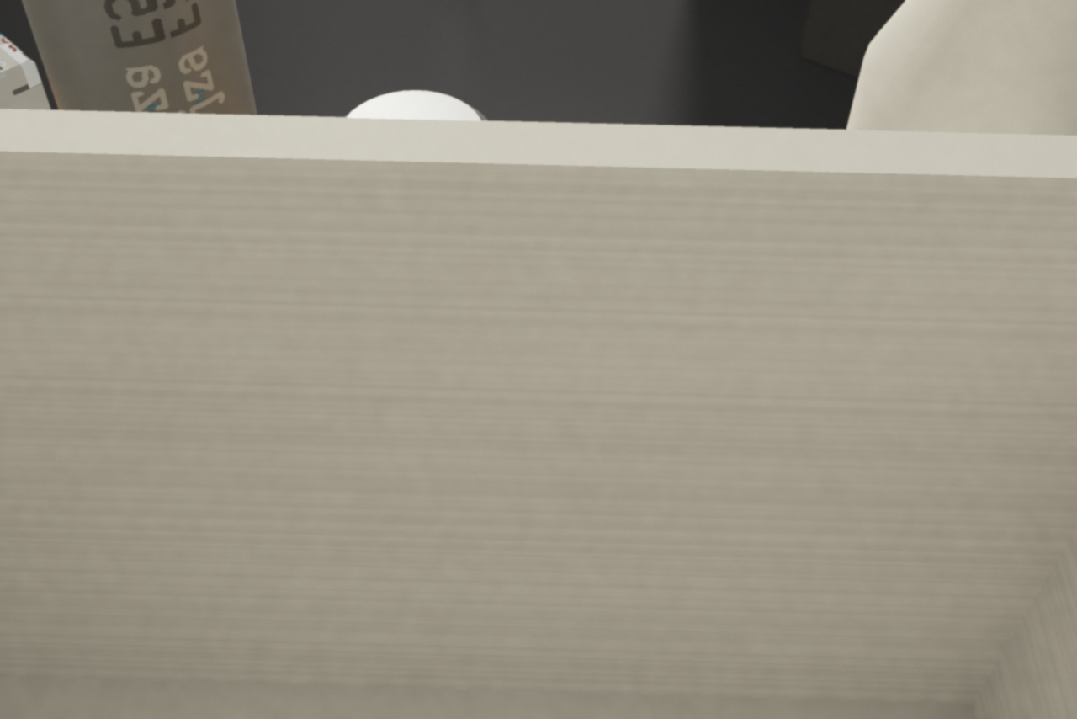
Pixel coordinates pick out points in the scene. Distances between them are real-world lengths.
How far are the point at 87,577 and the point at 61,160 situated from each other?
0.516ft

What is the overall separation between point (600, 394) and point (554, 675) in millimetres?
138

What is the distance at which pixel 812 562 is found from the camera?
0.341 metres

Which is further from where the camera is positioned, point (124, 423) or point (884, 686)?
point (884, 686)

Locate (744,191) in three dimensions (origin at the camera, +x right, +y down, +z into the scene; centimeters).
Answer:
(4.1, -3.3, 24.4)

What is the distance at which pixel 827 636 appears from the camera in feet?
1.217

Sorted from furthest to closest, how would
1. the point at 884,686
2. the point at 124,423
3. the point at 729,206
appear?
the point at 884,686 > the point at 124,423 > the point at 729,206

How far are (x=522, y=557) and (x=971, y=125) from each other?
161 millimetres

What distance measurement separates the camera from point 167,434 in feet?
1.004

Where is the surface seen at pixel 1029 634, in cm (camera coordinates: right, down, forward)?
(14.1, 7.9, 35.5)

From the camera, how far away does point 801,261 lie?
0.257 metres

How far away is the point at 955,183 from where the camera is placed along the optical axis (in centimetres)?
24.1

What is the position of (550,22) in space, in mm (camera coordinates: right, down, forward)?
(20, -563, 2069)

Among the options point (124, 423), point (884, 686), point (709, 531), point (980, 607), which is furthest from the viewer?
point (884, 686)

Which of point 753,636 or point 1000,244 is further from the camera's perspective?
point 753,636

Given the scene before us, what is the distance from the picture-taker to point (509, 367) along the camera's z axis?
28.4cm

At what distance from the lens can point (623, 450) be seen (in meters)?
0.306

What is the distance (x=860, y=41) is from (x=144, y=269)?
1825 mm

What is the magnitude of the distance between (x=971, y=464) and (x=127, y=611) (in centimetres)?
24.4

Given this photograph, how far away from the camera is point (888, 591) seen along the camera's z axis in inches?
13.83

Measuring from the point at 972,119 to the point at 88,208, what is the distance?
0.199 m

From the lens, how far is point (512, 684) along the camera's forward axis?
39.8 centimetres

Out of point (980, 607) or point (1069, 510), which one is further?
point (980, 607)
